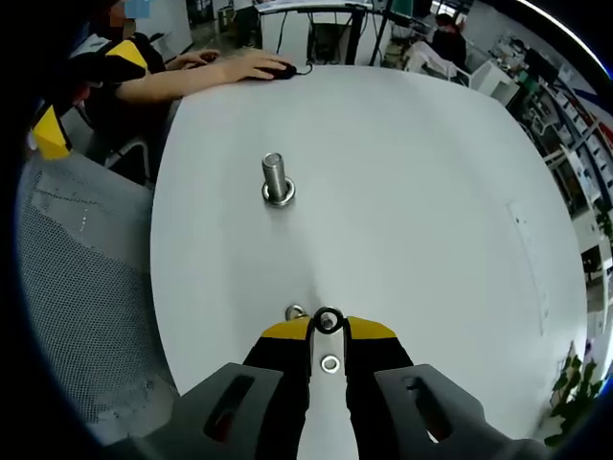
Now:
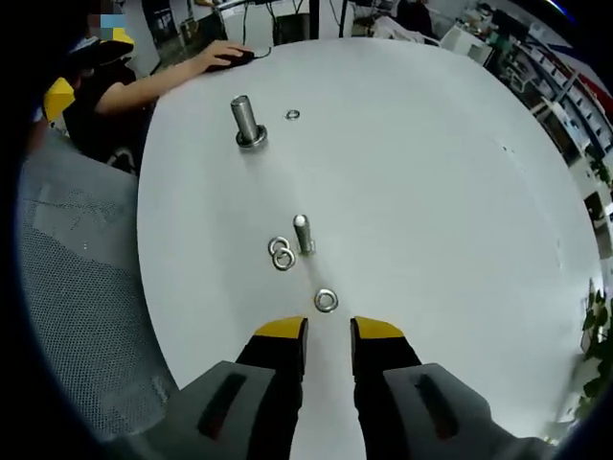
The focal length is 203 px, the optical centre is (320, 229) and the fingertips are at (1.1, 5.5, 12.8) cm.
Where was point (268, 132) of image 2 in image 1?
[296, 190]
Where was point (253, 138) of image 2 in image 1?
[281, 196]
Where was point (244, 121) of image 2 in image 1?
[275, 180]
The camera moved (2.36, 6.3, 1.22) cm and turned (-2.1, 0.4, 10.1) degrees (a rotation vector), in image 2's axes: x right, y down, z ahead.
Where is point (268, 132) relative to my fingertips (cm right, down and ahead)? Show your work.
Match in image 1: (296, 190)
Lens distortion: too large to triangulate
Depth by eye: about 22.2 cm
Right of the camera: about -6.3 cm
Down from the camera: about -11.8 cm
Offset = (right, down, depth) - fingertips = (-6.3, -11.8, 22.2) - (1.1, 5.5, 12.8) = (-7.4, -17.3, 9.4) cm
If I closed now, would that point be between the fingertips? no
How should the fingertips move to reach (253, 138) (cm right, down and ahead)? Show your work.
Match in image 1: (281, 196)
Lens distortion: too large to triangulate
Depth by eye: about 19.5 cm
Right of the camera: about -7.2 cm
Down from the camera: about -9.8 cm
Offset = (right, down, depth) - fingertips = (-7.2, -9.8, 19.5) - (1.1, 5.5, 12.8) = (-8.3, -15.3, 6.7) cm
If I closed now, would that point be between the fingertips? no
